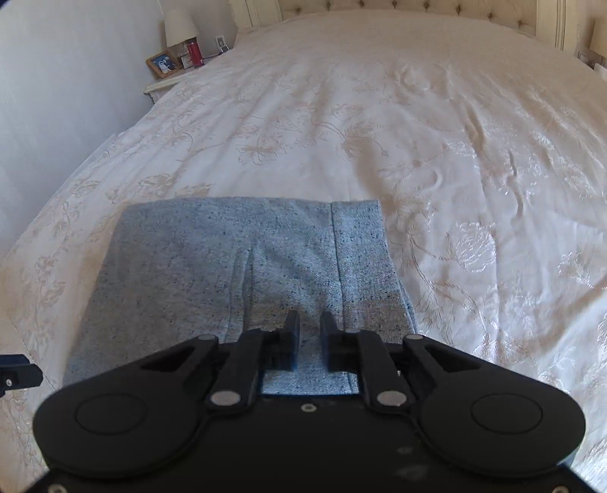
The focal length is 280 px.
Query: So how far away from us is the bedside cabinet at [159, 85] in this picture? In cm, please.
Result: 127.3
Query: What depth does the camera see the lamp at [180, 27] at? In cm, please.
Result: 114.7
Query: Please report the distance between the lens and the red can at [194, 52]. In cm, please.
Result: 116.2
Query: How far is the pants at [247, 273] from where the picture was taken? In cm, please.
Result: 20.2
